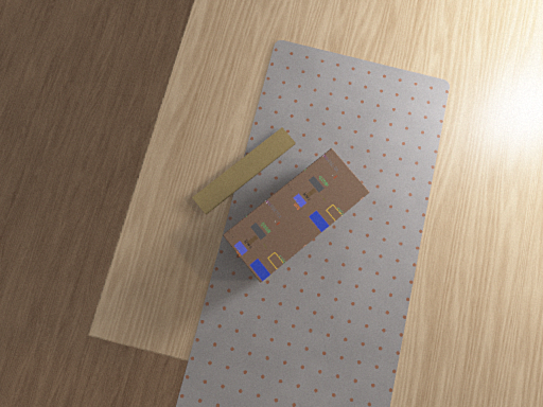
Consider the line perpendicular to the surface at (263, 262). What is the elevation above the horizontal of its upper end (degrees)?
90
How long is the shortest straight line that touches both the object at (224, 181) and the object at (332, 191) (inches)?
1.5
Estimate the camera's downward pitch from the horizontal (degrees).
81
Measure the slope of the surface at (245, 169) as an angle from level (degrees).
0
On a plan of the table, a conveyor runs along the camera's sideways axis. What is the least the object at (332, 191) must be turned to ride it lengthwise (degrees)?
39
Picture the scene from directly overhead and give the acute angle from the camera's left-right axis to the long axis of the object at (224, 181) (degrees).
39
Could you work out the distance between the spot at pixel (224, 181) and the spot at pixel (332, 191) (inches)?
5.2
